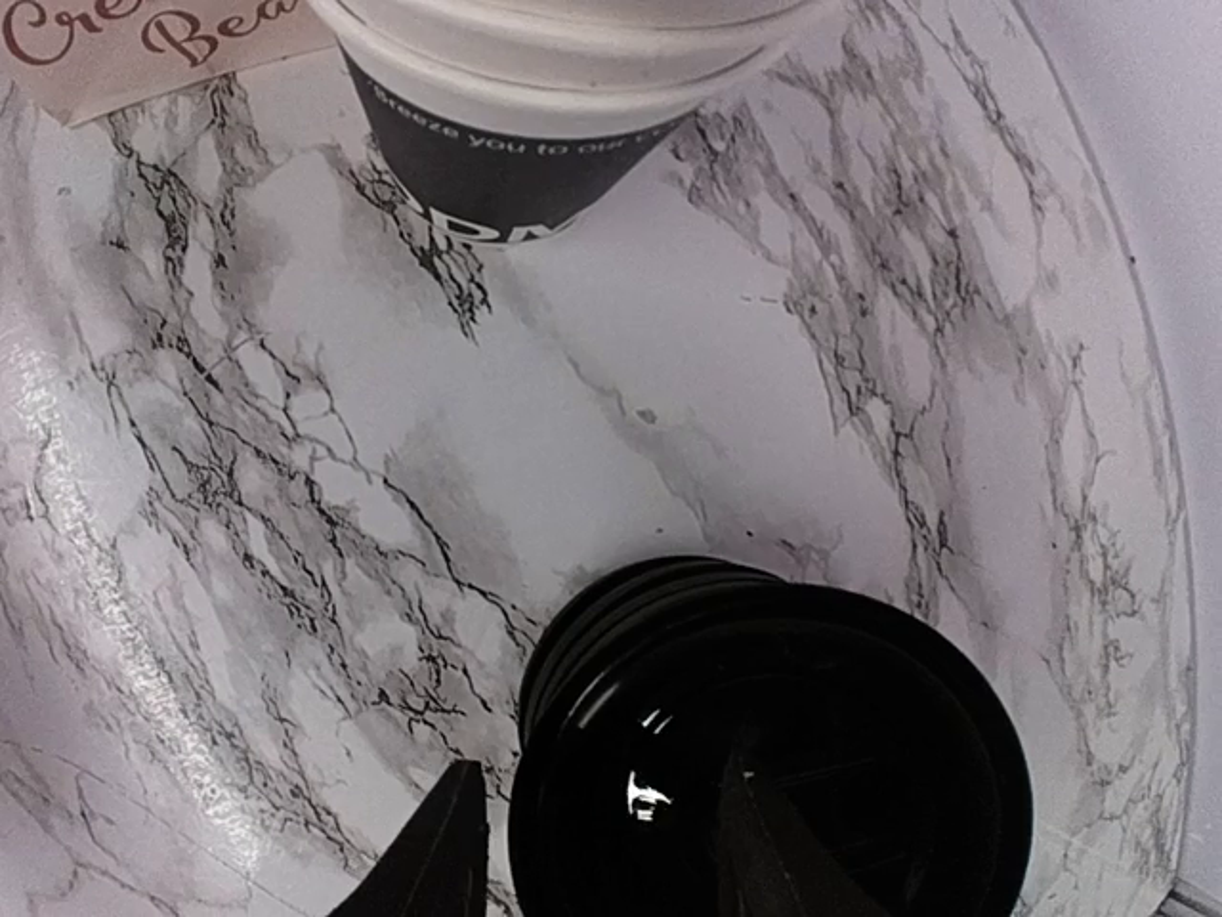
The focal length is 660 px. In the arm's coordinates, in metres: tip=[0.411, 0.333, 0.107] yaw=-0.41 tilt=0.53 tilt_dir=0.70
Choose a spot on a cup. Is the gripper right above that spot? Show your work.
Cup: pixel (499, 161)
Spot straight below the gripper: (585, 758)
Error right in the image: about -0.013 m
Error up in the image: about 0.101 m
Image right, in the arm's axes = (cos(yaw), sin(yaw)) = (cos(-0.41), sin(-0.41)) = (0.917, -0.399)
Image up, in the arm's axes = (-sin(yaw), cos(yaw)) = (0.399, 0.917)
Move = error right * image right + error up * image up = -0.013 * (0.917, -0.399) + 0.101 * (0.399, 0.917) = (0.028, 0.098) m
Goal = tip + move = (0.411, 0.333) + (0.028, 0.098) = (0.439, 0.431) m
Distance to move = sqrt(0.028^2 + 0.098^2) = 0.102 m
Lined up (within 0.02 m)? 0.102 >= 0.02, so no
